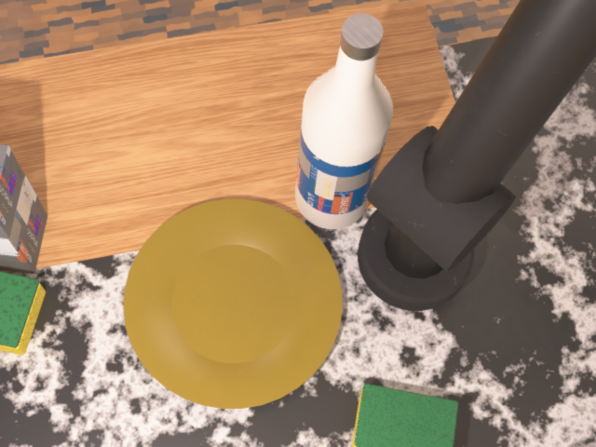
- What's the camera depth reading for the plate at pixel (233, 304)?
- That's 90.0 centimeters.
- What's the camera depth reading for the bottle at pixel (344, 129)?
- That's 75.1 centimeters.
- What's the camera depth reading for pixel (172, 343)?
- That's 87.9 centimeters.
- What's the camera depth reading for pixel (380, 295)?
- That's 90.0 centimeters.
